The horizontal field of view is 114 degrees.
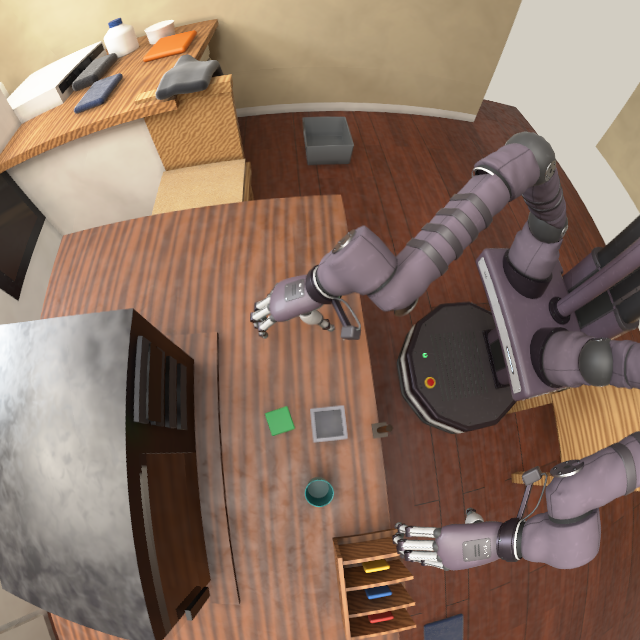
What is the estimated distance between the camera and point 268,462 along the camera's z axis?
0.697 metres

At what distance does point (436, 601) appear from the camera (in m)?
1.101

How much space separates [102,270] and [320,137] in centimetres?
193.2

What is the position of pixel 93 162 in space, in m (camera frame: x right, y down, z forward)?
(-1.140, -0.793, 1.205)

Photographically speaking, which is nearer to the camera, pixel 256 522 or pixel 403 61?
pixel 256 522

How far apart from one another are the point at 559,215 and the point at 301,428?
79.4 centimetres

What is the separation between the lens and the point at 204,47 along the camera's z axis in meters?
1.259

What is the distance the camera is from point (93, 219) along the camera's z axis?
1.576 metres

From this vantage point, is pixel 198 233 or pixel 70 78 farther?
pixel 70 78

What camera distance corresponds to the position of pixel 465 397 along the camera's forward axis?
1.256 meters

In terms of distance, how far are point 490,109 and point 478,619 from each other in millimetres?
4285

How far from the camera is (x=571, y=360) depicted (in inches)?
23.83

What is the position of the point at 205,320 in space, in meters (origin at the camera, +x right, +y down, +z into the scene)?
(-0.306, 0.001, 0.824)

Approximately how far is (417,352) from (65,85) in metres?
2.308

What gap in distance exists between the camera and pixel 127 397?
417 millimetres

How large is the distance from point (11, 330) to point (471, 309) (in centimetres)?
165.8

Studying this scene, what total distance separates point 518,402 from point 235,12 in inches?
115.52

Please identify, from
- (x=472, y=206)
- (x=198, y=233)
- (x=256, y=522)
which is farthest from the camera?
(x=198, y=233)

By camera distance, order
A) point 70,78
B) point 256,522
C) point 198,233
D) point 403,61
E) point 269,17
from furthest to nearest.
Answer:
1. point 403,61
2. point 269,17
3. point 70,78
4. point 198,233
5. point 256,522

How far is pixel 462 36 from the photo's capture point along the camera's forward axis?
5.336ft

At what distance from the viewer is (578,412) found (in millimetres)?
877

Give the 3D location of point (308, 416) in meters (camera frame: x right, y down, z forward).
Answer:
(-0.027, 0.229, 0.742)
